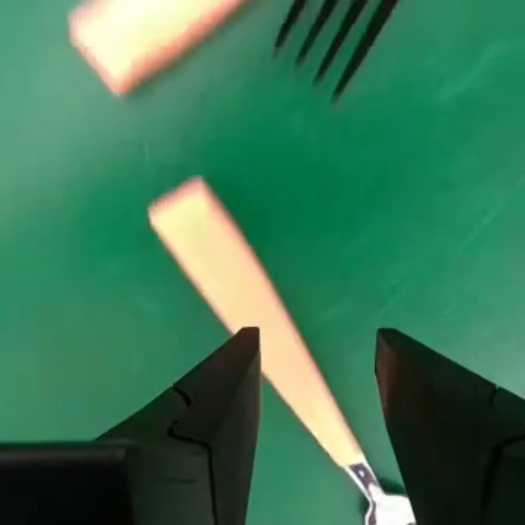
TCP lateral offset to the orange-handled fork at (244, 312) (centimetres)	left: 2
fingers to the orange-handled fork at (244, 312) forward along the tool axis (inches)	2
